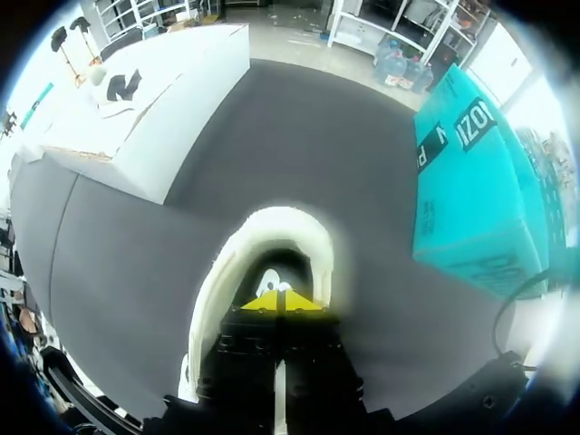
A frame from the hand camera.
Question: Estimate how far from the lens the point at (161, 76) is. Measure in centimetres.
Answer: 11.6 cm

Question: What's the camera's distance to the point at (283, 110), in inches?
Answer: 9.6 in

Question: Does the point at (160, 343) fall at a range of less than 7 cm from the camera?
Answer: No

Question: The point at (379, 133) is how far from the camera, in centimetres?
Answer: 24.8 cm

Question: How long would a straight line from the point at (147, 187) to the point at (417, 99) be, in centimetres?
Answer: 253.2 cm

